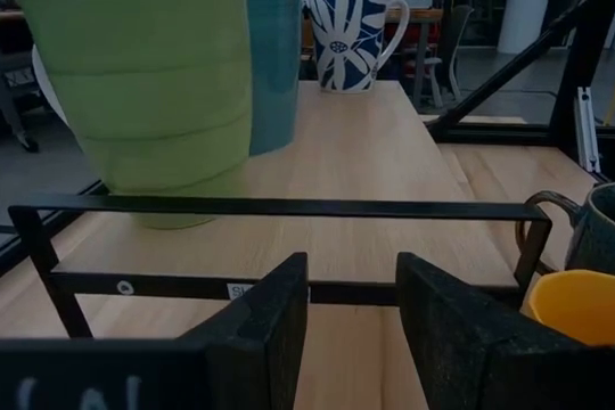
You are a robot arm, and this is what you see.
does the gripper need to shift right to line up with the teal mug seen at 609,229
Yes.

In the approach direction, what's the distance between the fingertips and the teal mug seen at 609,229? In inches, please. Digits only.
5.2

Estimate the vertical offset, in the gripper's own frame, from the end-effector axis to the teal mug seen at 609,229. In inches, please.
down by 1.7

